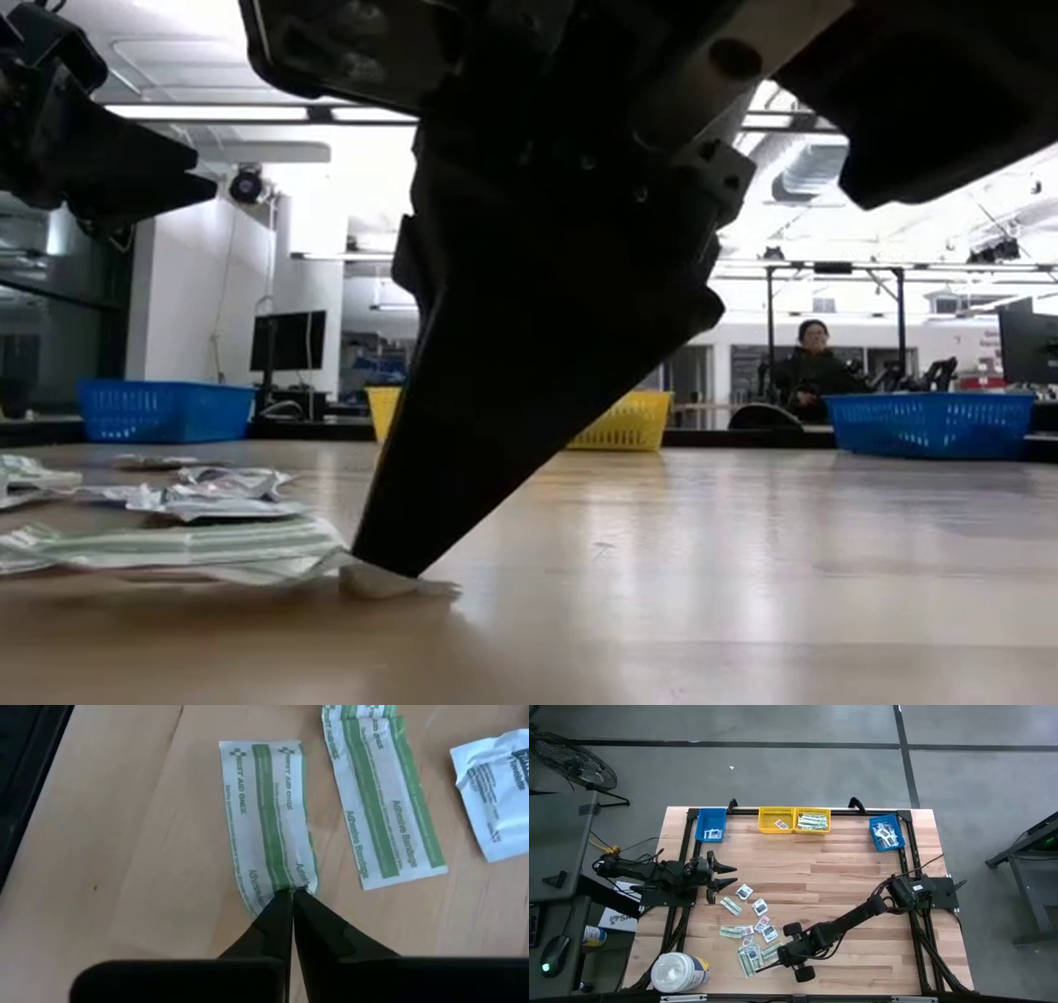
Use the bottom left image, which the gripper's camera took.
1. What's the camera's distance to point (116, 772), in millimeters?
Roughly 94 mm.
2. Q: distance between point (116, 772) and point (141, 915), in millimeters?
51 mm
3. Is point (498, 938) less than 70 mm from the camera?
Nope
4. need distance point (151, 833) to point (9, 804)
I need it in millimeters.
The distance is about 54 mm.
5. In the actual world, point (345, 877) is how far from point (498, 938), in millimeters?
The distance is about 58 mm.
6. distance from camera to point (151, 833), in millimeters?
94 mm.
